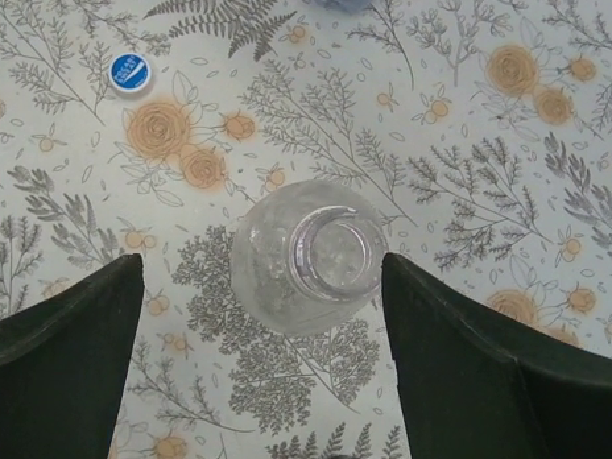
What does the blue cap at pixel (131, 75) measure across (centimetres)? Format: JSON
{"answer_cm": 3}
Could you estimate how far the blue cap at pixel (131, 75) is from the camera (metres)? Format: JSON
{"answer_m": 0.35}
